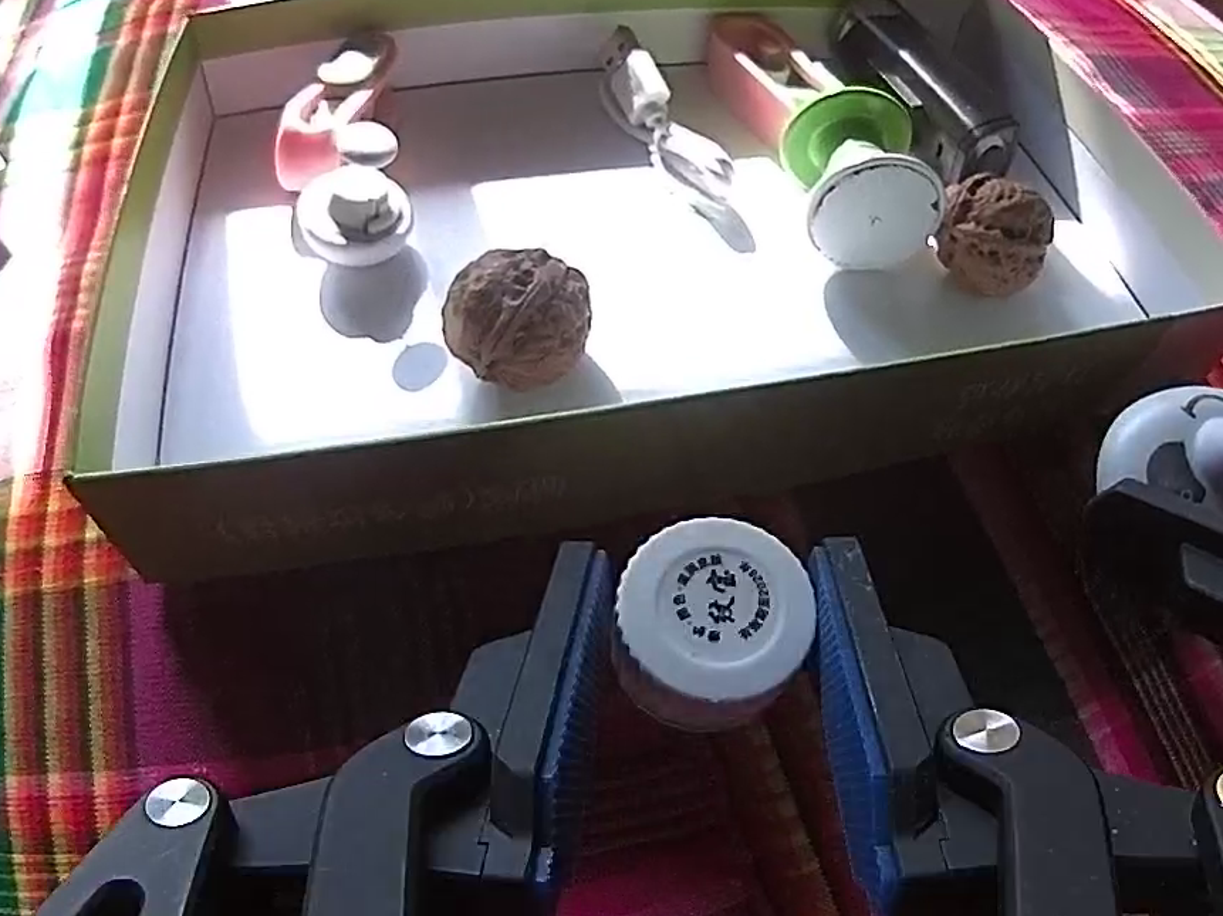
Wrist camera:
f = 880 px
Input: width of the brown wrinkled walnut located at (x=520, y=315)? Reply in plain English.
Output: I'd put it at 1.1 in.
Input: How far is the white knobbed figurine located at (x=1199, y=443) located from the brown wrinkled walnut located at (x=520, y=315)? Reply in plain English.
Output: They're about 4.9 in apart.
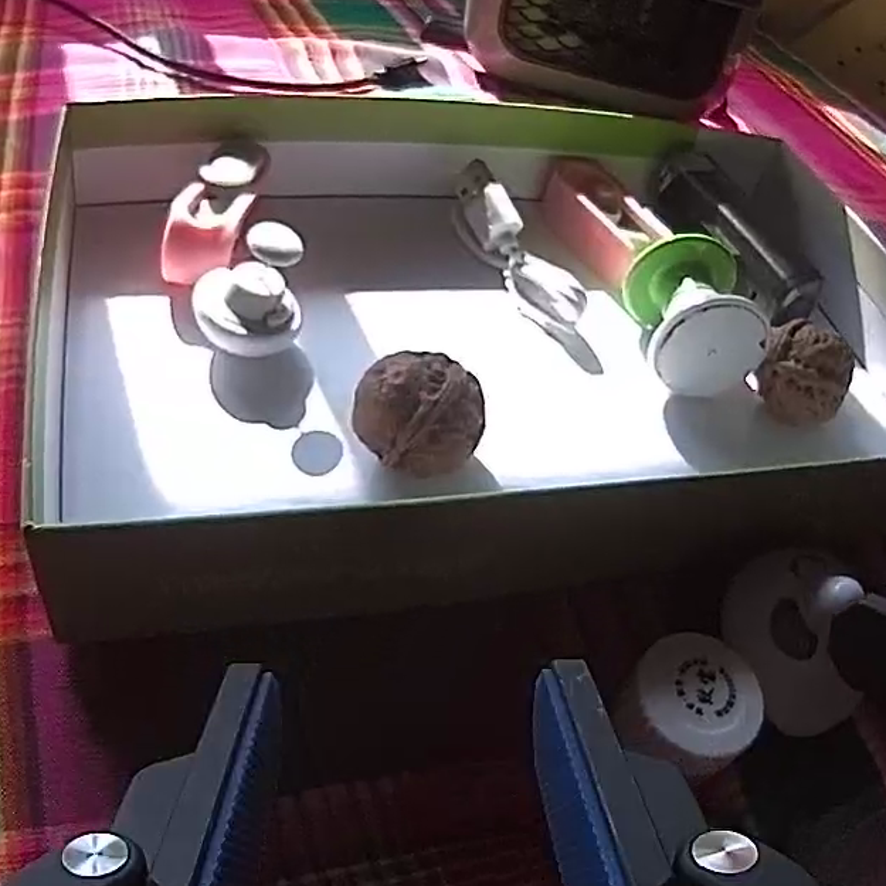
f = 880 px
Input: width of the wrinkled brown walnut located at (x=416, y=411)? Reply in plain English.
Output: I'd put it at 1.1 in.
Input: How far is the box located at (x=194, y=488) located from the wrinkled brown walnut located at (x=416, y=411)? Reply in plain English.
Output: They're about 1.9 in apart.
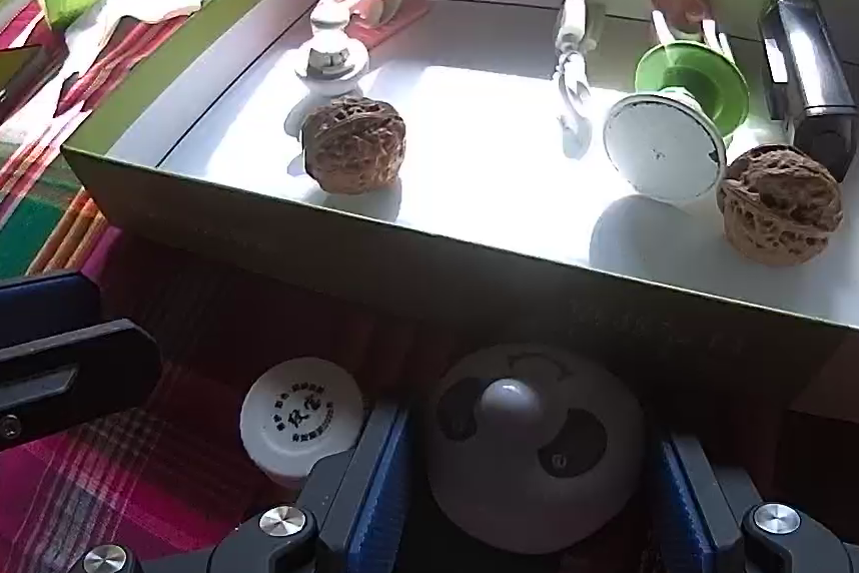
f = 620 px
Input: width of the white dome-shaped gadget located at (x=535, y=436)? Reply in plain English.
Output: I'd put it at 1.6 in.
